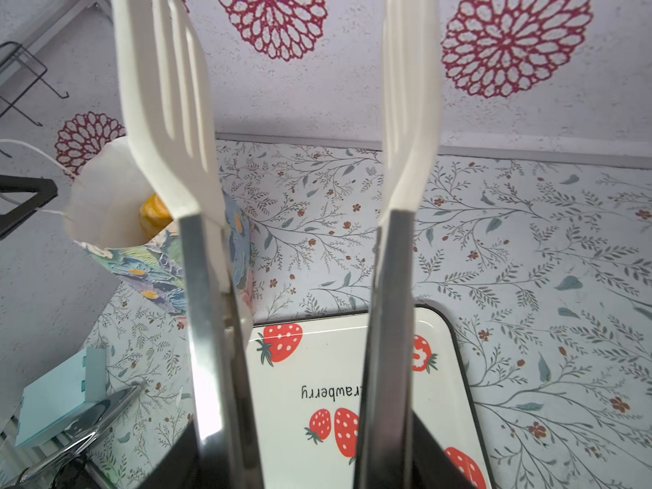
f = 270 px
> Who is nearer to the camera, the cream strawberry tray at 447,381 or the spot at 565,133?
It looks like the cream strawberry tray at 447,381 is nearer.
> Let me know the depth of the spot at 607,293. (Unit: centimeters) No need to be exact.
That's 38 centimeters.
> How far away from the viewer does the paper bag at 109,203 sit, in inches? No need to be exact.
Somewhere near 15 inches.
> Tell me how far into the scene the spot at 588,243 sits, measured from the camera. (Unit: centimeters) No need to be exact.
Maybe 41 centimeters.
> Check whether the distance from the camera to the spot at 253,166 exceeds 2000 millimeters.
No
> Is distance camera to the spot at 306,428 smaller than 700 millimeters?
Yes
